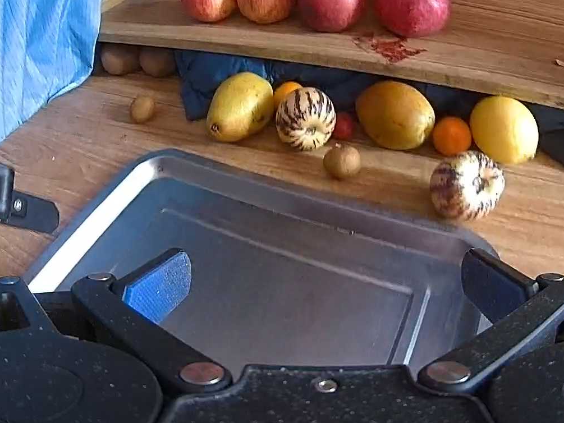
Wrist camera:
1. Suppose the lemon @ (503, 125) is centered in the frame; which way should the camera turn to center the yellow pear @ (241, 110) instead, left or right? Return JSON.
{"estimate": "left"}
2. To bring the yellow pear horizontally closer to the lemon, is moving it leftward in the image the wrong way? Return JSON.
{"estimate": "yes"}
